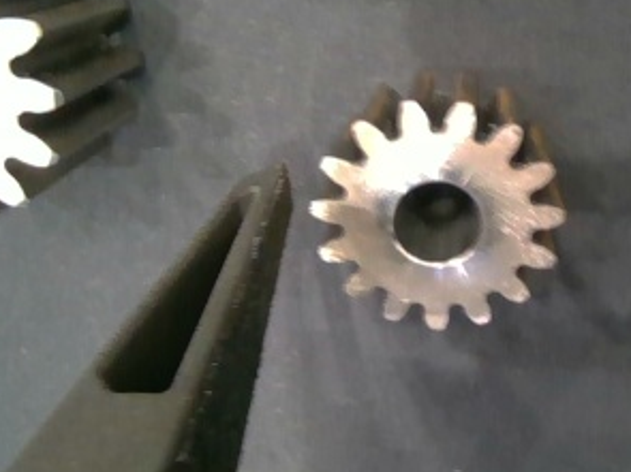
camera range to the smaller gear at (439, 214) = 131 millimetres
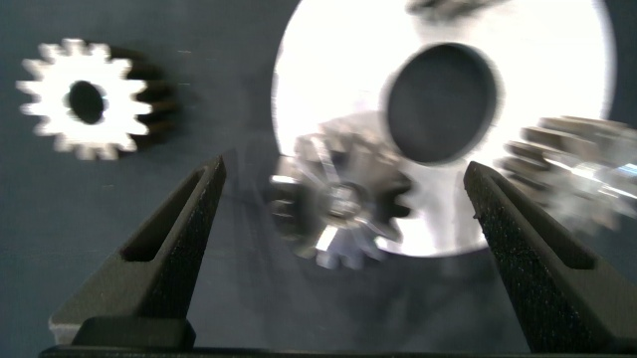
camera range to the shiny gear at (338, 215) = 105 millimetres
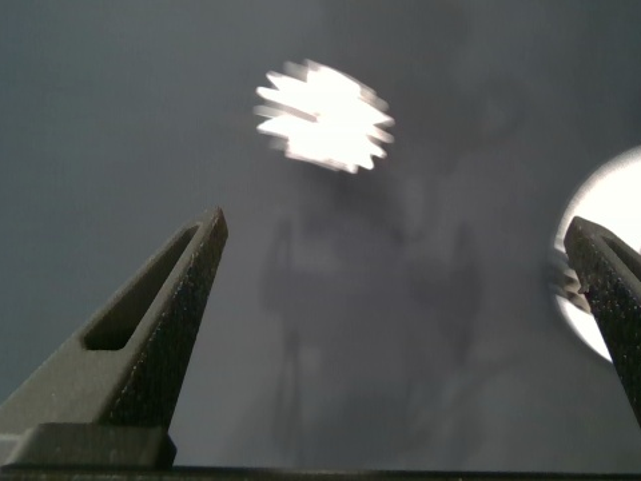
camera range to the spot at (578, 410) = 268 millimetres
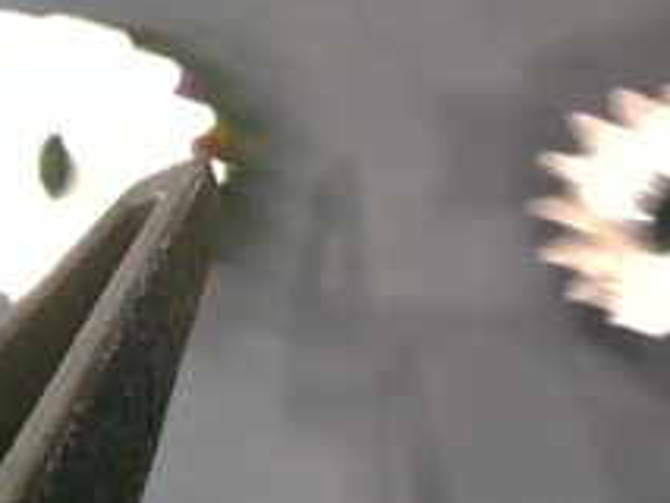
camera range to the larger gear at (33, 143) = 186 millimetres
